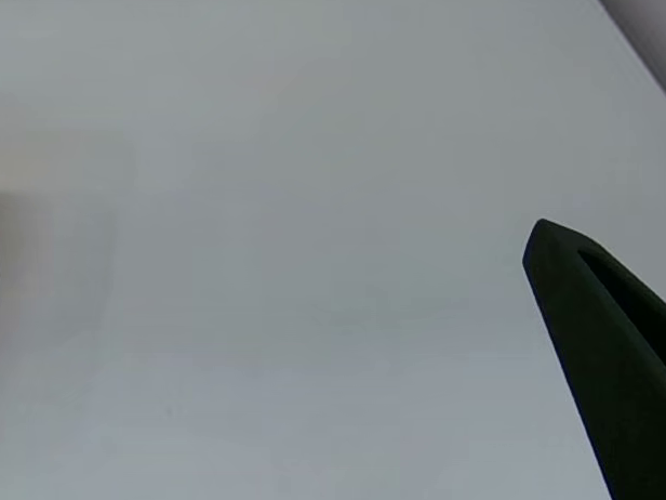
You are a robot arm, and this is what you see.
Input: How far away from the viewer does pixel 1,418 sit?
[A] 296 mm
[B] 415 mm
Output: [A] 296 mm
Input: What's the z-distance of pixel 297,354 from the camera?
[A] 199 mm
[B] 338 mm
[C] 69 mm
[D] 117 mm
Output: [B] 338 mm
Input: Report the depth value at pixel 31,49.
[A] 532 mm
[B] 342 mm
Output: [A] 532 mm
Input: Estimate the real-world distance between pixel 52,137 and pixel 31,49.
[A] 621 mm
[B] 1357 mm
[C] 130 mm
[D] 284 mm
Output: [C] 130 mm
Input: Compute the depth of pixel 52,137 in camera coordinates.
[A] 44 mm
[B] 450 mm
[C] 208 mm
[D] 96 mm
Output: [B] 450 mm
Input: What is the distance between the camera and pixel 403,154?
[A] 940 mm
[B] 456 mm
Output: [B] 456 mm
